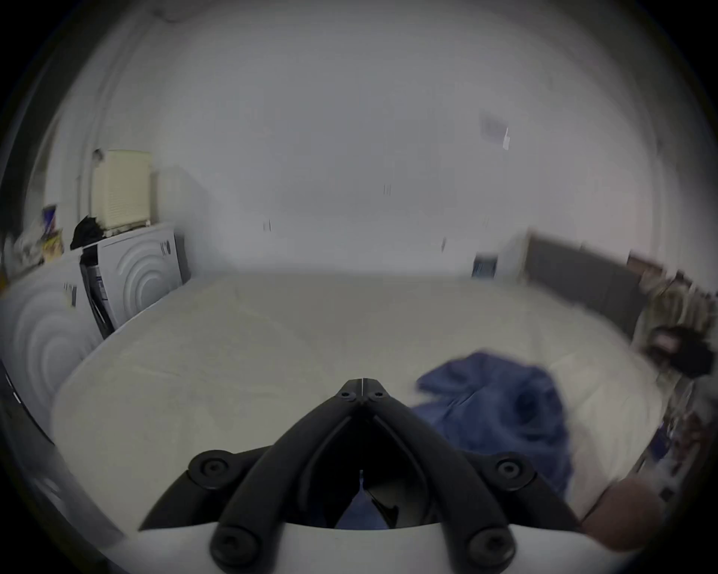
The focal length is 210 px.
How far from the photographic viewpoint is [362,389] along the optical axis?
0.099 meters

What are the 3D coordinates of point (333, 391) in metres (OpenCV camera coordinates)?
(-0.047, 0.190, 0.358)

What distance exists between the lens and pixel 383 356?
0.450m

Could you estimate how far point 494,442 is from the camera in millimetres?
228

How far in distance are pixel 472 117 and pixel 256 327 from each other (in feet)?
4.849

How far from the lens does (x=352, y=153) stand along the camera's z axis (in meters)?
0.941

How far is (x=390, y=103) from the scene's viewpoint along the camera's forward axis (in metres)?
0.841

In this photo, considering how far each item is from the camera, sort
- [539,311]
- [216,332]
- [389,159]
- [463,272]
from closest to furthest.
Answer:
[216,332], [539,311], [389,159], [463,272]

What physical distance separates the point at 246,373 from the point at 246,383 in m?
0.029

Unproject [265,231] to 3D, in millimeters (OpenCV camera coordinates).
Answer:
(-511, -306, 1066)

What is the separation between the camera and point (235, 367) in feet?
1.305

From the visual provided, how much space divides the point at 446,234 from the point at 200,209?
1455 millimetres

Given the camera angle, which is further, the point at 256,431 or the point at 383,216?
the point at 383,216

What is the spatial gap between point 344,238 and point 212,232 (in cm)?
79.9

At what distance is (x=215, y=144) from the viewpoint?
859mm

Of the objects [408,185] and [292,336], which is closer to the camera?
[292,336]

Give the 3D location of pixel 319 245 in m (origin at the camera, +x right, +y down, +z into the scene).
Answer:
(-0.213, -0.226, 1.103)

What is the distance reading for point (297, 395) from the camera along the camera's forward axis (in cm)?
34.5

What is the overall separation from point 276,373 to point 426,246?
3.261ft

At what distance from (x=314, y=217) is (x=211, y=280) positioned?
0.622m

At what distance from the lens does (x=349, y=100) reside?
0.831 m

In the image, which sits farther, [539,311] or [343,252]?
[343,252]

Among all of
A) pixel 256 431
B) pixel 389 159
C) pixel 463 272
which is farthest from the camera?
pixel 463 272
